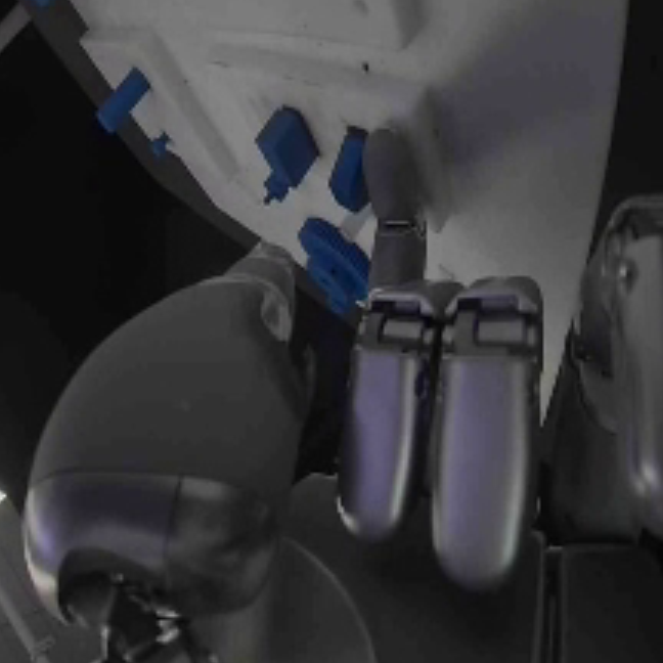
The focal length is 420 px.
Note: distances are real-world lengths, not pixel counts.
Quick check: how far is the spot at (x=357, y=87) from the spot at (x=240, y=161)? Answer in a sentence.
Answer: Going straight from the spot at (x=357, y=87) to the spot at (x=240, y=161) covers 17.8 centimetres.
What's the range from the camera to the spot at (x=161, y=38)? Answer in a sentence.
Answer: Relative to the camera, the spot at (x=161, y=38) sits at a depth of 20.7 centimetres.
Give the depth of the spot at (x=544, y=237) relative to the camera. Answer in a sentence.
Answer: The distance from the camera to the spot at (x=544, y=237) comes out to 12.4 centimetres.
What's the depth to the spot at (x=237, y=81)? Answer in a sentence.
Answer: The distance between the lens and the spot at (x=237, y=81) is 16.4 centimetres.
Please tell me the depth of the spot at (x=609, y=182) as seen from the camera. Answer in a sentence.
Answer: Measured from the camera, the spot at (x=609, y=182) is 9.2 centimetres away.
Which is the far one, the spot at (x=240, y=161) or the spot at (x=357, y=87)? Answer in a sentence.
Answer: Between the spot at (x=357, y=87) and the spot at (x=240, y=161), the one that lies farther from the camera is the spot at (x=240, y=161).
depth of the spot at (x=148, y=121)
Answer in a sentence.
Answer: The camera sees the spot at (x=148, y=121) at a depth of 31.5 centimetres.
